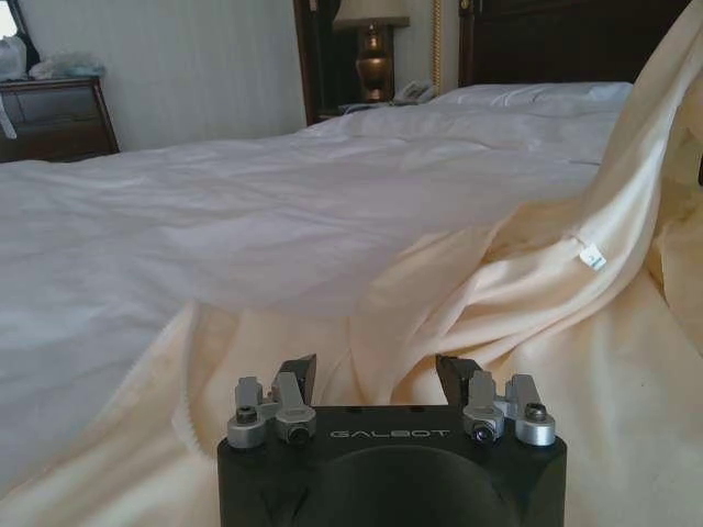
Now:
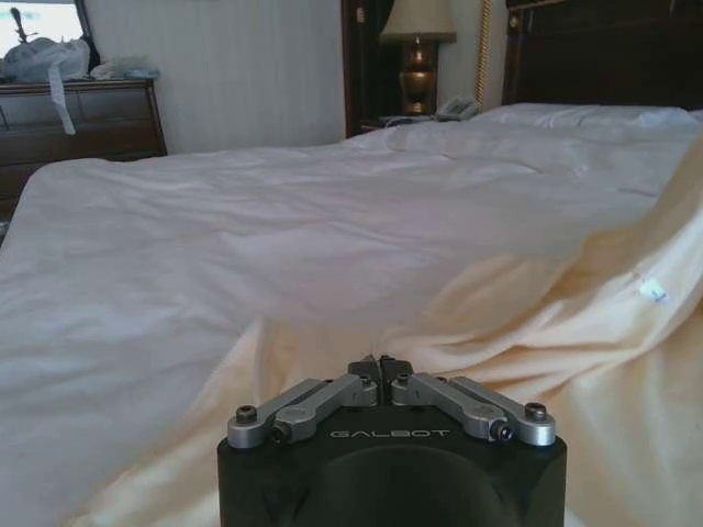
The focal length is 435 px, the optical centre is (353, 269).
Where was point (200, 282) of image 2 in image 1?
[134, 278]
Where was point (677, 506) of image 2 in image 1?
[620, 468]
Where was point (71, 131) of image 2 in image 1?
[13, 135]
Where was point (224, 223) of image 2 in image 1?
[167, 217]
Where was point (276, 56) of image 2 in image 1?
[228, 48]
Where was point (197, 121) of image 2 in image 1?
[150, 119]
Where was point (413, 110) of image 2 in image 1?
[372, 97]
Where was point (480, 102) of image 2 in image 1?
[437, 86]
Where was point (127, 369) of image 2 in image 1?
[43, 375]
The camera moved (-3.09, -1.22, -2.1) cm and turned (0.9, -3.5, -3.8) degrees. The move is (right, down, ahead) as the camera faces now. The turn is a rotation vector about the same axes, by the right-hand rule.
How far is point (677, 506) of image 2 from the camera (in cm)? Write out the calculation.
Same point in image 1: (620, 468)
Lens distortion: small
Corrected for the turn = (620, 468) rotated by (-0.9, 3.5, 3.8) degrees = (645, 504)
Disparity in x = 645 - 677 = -32 px
Pixels from centre = 645 - 353 = 292 px
Depth = (focal length * move right - pixels from centre * move ahead) / disparity = (435 * (-3.09) - 292 * (-2.1)) / (-32) = (-1344.15 - (-613.2)) / (-32) = -730.95 / (-32) = 22.8 cm
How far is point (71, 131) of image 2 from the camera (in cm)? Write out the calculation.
Same point in image 1: (13, 135)
Lens distortion: small
Corrected for the turn = (13, 135) rotated by (-0.9, 3.5, 3.8) degrees = (64, 128)
Disparity in x = 64 - 71 = -7 px, too small to triangulate
Depth by eye: about 241.9 cm
